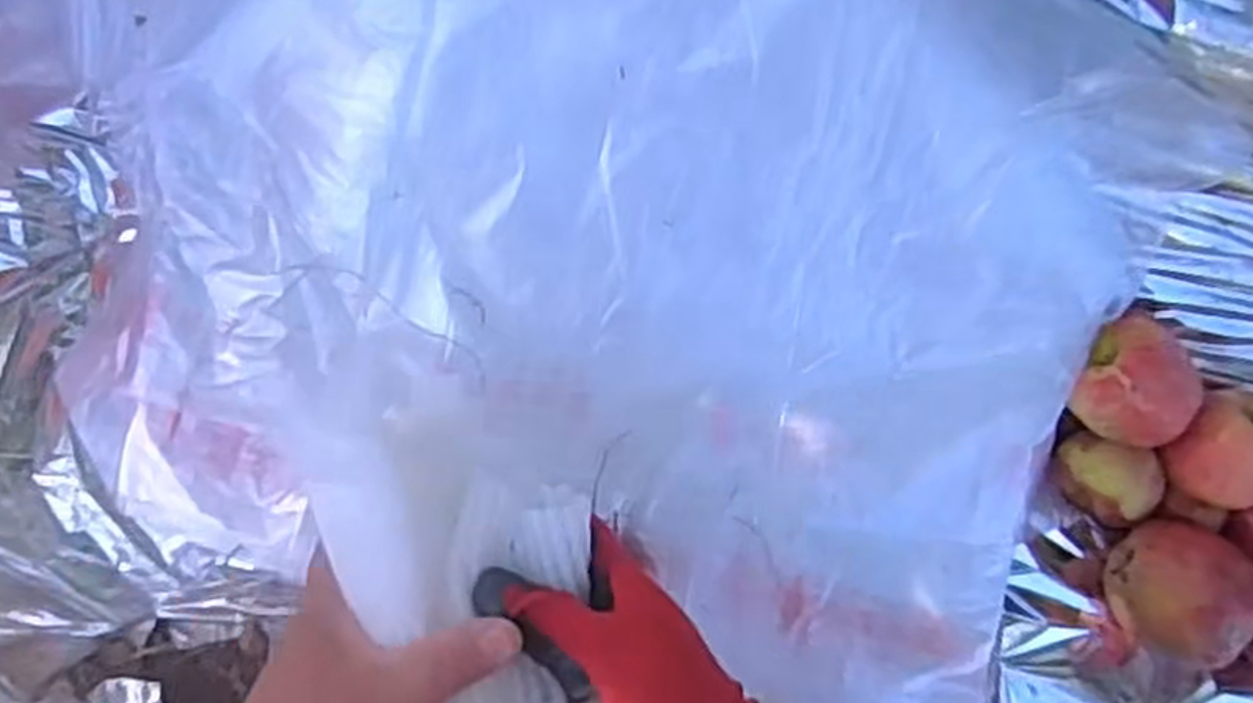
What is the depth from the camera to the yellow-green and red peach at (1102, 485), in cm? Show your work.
Edge pixels: (1053, 478), (1165, 479)
Real size across the line of sight: about 6.6 cm
Apparent size = sqrt((1165 - 1053)^2 + (479 - 478)^2) = 112 px
Focal length: about 1070 px
Depth = focal length * real size / apparent size = 1070 * 6.6 / 112 = 63.1 cm
